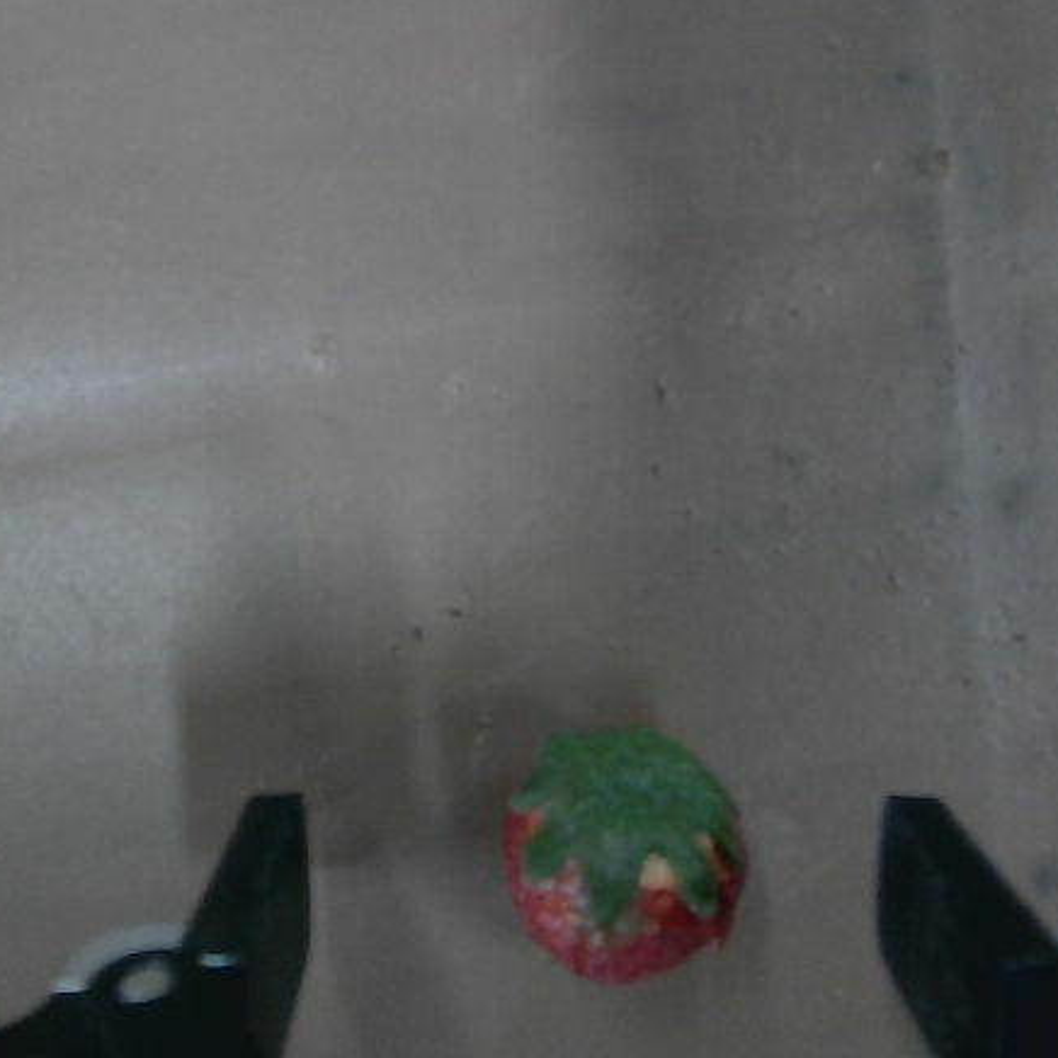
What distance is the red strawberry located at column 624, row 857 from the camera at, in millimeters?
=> Maybe 127 mm.
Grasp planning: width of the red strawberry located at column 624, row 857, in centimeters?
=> My estimate is 2.8 cm.
